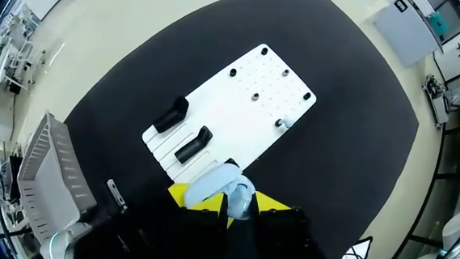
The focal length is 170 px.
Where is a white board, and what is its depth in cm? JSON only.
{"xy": [241, 121], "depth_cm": 28.7}
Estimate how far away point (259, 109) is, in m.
0.29
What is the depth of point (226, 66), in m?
0.30
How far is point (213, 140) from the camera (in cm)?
27.6
